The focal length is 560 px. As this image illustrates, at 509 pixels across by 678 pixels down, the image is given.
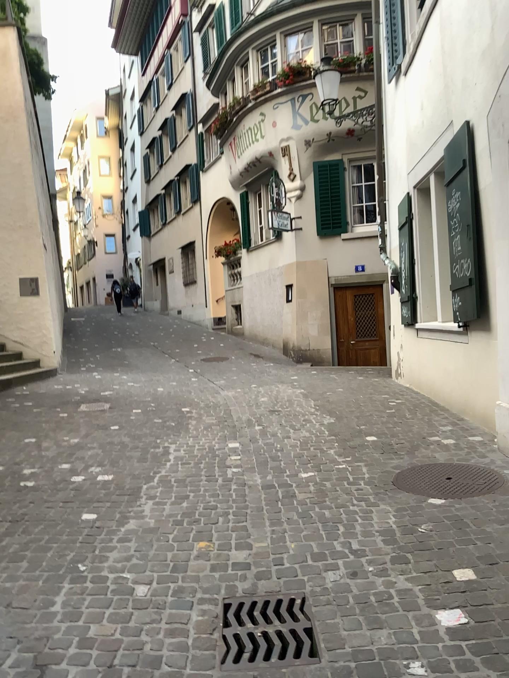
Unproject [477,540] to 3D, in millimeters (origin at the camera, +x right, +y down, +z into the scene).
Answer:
(1121, 1046, 2828)

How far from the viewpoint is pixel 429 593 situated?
2.41 meters

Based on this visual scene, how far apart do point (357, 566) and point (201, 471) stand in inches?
67.9

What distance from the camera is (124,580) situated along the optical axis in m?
2.61

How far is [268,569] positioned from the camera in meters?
2.72

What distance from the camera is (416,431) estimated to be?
4.92 m

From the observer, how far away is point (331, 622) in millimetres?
2254

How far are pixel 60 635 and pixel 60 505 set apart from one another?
142 centimetres

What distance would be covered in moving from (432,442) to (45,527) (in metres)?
2.98

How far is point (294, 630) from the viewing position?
7.31 feet

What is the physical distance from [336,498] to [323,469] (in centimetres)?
58

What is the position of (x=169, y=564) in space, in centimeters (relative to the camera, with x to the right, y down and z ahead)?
(-41, 114, 277)

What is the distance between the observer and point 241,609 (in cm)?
240

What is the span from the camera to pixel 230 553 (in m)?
2.88

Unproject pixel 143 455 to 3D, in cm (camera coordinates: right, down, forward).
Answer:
(-90, 101, 459)

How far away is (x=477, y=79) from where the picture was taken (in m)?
4.33
